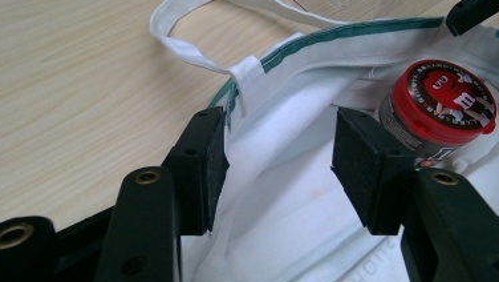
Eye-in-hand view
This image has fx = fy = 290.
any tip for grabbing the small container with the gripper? grip it gently around its sides
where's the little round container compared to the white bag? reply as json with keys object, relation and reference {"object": "round container", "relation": "in", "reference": "white bag"}
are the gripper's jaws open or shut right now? open
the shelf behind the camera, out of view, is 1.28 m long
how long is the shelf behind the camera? 1.28 m
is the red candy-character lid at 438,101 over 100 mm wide no
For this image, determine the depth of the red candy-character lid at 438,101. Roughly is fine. 190 mm
